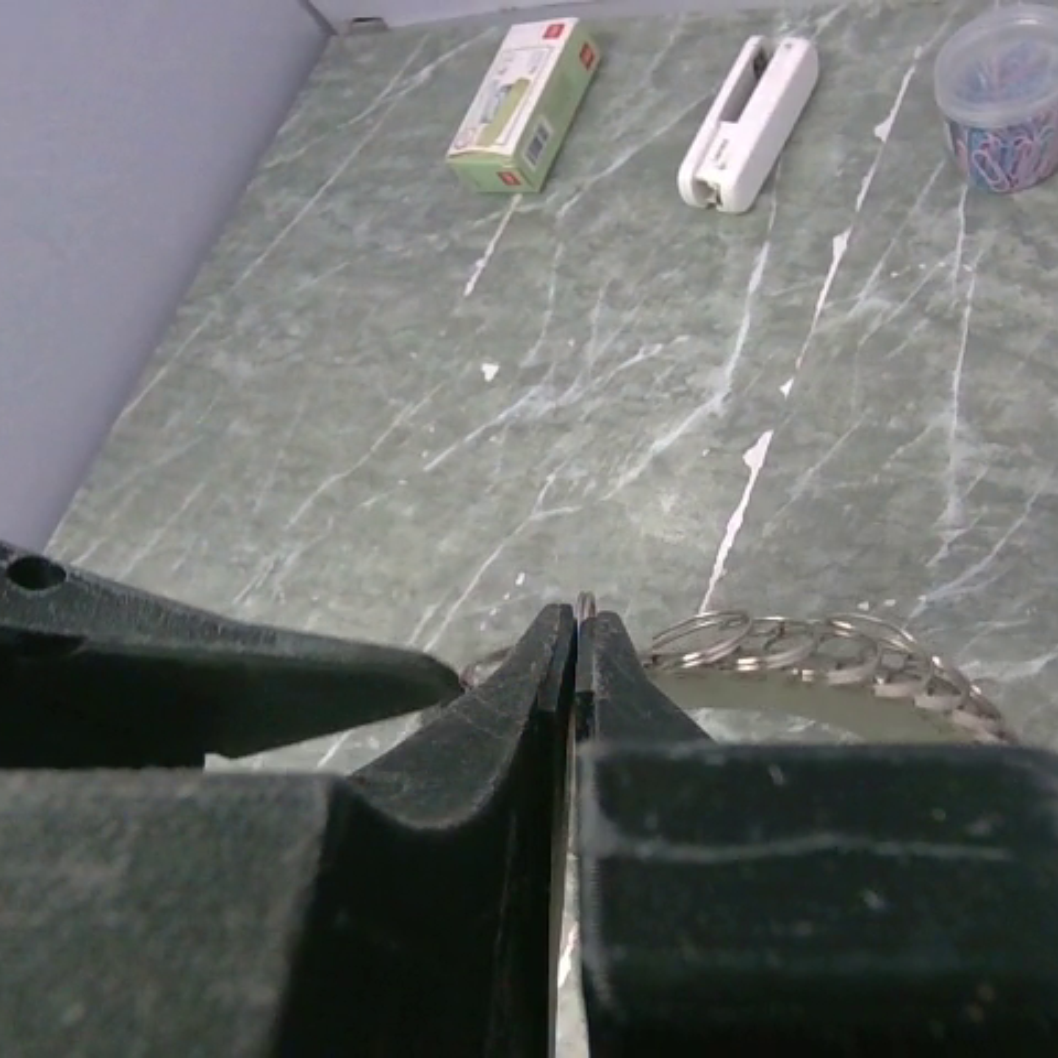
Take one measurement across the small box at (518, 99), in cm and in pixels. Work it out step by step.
Real size ≈ 6.2 cm
Edge pixels: (483, 83), (570, 125)
Size in the image = √((570 − 483)² + (125 − 83)²) = 97 px
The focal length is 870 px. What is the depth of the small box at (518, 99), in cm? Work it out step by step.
Depth = focal length × real size / size in the image = 870 × 6.2 / 97 = 55.6 cm
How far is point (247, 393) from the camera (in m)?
0.60
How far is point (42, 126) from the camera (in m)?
0.59
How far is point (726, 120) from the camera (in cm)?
47.2
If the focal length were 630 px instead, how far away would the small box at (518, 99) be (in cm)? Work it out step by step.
Depth = focal length × real size / size in the image = 630 × 6.2 / 97 = 40.3 cm
